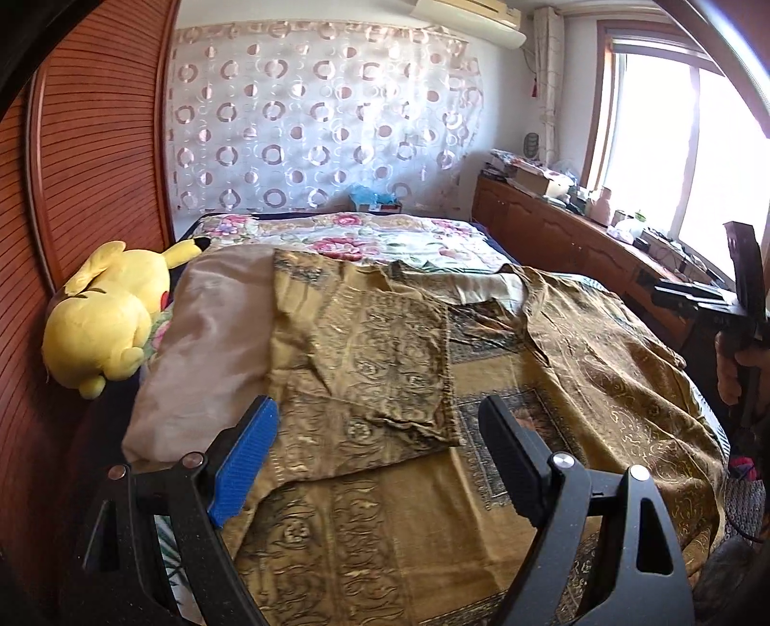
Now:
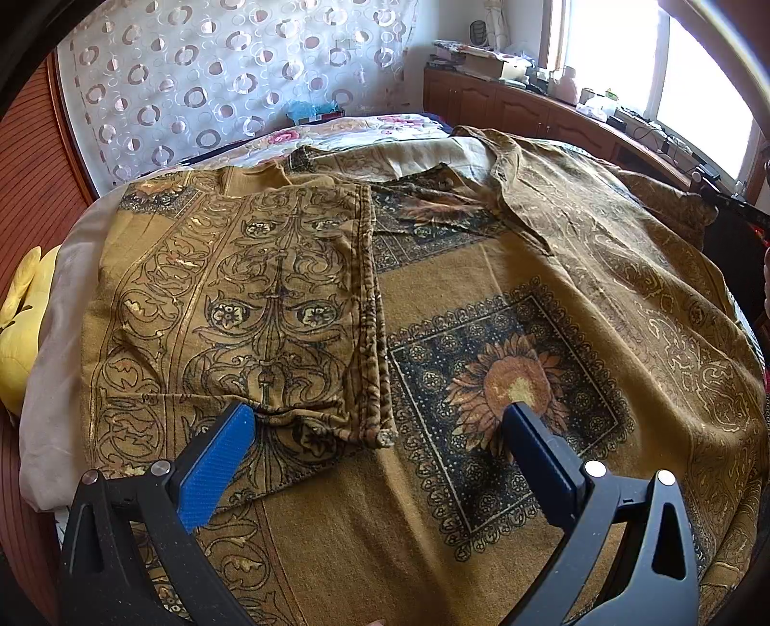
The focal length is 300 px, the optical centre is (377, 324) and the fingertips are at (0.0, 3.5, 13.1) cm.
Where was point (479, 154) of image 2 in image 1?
[517, 290]
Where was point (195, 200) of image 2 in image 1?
[330, 282]
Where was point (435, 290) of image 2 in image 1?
[481, 378]
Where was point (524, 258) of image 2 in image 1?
[533, 367]
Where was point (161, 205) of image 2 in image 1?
[309, 279]
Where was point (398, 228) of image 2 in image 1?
[462, 339]
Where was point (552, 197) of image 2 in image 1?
[561, 327]
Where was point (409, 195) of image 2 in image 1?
[470, 317]
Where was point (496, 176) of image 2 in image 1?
[526, 312]
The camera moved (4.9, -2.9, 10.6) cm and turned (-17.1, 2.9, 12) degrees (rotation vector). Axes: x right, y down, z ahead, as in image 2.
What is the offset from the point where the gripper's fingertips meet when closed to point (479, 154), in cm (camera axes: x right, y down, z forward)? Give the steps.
Match in image 1: (517, 290)
Lens distortion: too large to triangulate
Estimated depth ≈ 24.2 cm
Right of the camera ≈ 9.8 cm
Down from the camera ≈ -16.3 cm
From the fingertips = (right, down, depth) - fingertips = (9.8, -16.3, 24.2) - (0.0, 3.5, 13.1) = (9.8, -19.8, 11.1) cm
Between the fingers? no
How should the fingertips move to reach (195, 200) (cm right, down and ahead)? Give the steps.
Match in image 1: (330, 282)
Lens distortion: too large to triangulate
Estimated depth ≈ 17.1 cm
Right of the camera ≈ -13.0 cm
Down from the camera ≈ -8.9 cm
From the fingertips = (right, down, depth) - fingertips = (-13.0, -8.9, 17.1) - (0.0, 3.5, 13.1) = (-13.0, -12.4, 4.0) cm
Between the fingers? no
